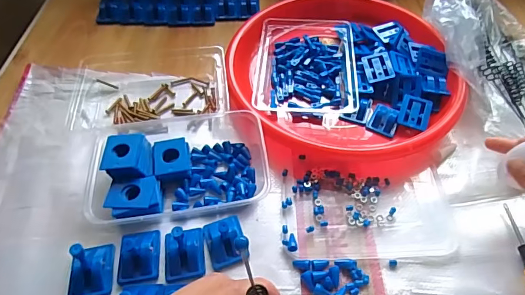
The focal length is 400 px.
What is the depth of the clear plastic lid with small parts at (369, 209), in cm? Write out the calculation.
Edge pixels: (281, 217), (452, 213)
Real size ≈ 17.3 cm
Apparent size = √((452 − 281)² + (217 − 213)²) = 171 px
Depth = focal length × real size ÷ apparent size = 400 × 17.3 ÷ 171 = 40.5 cm
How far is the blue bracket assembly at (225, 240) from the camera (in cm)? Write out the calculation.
Edge pixels: (218, 220), (234, 265)
Real size ≈ 4.5 cm
Apparent size = √((234 − 218)² + (265 − 220)²) = 48 px
Depth = focal length × real size ÷ apparent size = 400 × 4.5 ÷ 48 = 37.5 cm
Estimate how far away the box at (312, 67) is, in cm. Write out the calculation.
Edge pixels: (252, 86), (373, 87)
Real size ≈ 15.8 cm
Apparent size = √((373 − 252)² + (87 − 86)²) = 121 px
Depth = focal length × real size ÷ apparent size = 400 × 15.8 ÷ 121 = 52.2 cm
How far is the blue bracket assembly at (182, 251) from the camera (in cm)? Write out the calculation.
Edge pixels: (179, 226), (179, 282)
Real size ≈ 4.9 cm
Apparent size = 282 − 226 = 56 px
Depth = focal length × real size ÷ apparent size = 400 × 4.9 ÷ 56 = 35.0 cm
